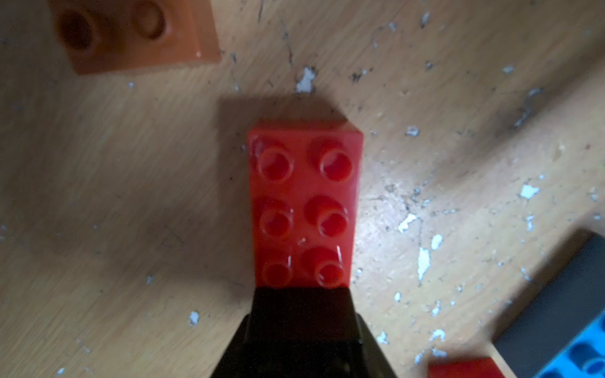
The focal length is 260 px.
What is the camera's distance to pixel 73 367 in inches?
4.67

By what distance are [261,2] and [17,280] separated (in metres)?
0.132

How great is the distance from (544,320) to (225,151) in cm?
14.6

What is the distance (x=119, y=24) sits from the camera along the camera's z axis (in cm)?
5.7

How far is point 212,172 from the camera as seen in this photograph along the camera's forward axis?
0.287ft

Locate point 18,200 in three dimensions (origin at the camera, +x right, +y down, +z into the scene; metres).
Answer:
(-0.098, 0.004, 0.087)

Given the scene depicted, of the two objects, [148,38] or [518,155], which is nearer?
[148,38]

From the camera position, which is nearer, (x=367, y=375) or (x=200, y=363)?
(x=367, y=375)

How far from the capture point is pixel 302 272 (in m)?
0.086

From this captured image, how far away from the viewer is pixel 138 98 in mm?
77

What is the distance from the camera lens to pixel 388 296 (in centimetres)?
11.3

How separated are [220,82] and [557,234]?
139 millimetres

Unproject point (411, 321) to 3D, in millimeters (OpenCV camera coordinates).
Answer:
(49, 56, 120)

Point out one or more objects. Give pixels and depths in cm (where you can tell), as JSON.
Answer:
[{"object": "orange-brown brick", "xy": [127, 13], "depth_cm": 5.6}, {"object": "long red lego brick", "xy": [304, 205]}]

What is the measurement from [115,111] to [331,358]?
0.309 feet

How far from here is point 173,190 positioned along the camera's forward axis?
0.089 m

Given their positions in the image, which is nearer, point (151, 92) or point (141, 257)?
point (151, 92)

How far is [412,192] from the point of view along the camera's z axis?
0.095 m
